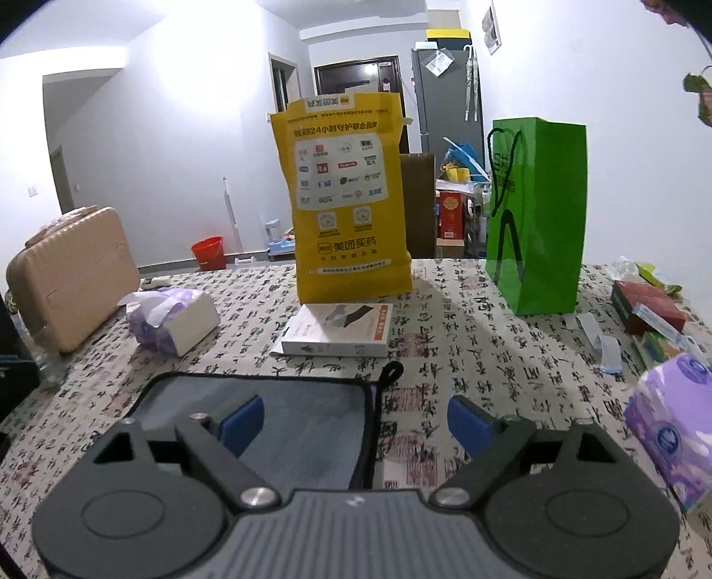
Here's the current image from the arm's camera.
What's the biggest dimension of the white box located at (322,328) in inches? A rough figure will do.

5 inches

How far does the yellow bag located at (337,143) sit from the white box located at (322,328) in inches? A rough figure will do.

9 inches

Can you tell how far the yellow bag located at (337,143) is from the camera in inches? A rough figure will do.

14 inches

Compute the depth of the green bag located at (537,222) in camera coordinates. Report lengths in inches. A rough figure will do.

14 inches

